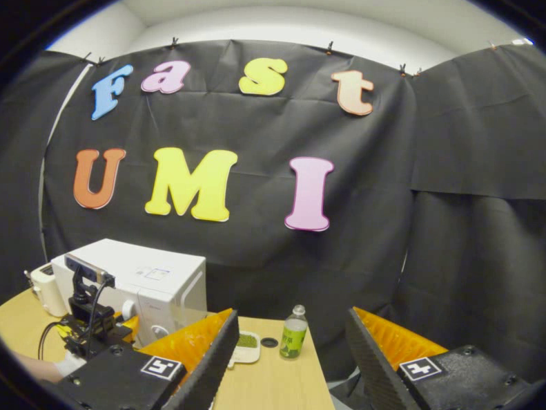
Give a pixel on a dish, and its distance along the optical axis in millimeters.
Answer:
(245,343), 525 millimeters

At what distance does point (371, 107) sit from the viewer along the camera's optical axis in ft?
2.687

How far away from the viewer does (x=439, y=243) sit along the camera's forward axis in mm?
584

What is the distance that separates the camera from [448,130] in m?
0.584

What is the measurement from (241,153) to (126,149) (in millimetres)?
505

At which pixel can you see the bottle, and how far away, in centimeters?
(293, 332), 45.7 centimeters

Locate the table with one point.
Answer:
[270, 402]

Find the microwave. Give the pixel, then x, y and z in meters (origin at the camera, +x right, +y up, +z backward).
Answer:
(153, 284), at (-0.280, -0.197, -0.421)

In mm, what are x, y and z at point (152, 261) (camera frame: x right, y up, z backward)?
(-358, -174, -556)

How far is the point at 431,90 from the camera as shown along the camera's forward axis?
2.152 ft

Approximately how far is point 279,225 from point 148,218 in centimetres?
54.2

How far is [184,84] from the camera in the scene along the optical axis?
0.805 m

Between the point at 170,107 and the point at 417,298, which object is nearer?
the point at 417,298

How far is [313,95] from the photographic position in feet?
2.756

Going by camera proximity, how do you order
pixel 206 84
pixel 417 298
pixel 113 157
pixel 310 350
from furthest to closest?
pixel 206 84, pixel 113 157, pixel 417 298, pixel 310 350

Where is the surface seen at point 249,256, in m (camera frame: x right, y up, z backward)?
(-0.091, -0.222, -0.815)

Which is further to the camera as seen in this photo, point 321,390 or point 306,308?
point 306,308

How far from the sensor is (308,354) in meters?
0.495

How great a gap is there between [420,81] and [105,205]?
155.8 centimetres

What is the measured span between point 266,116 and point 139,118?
1.843 ft

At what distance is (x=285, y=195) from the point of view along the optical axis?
82.6 cm
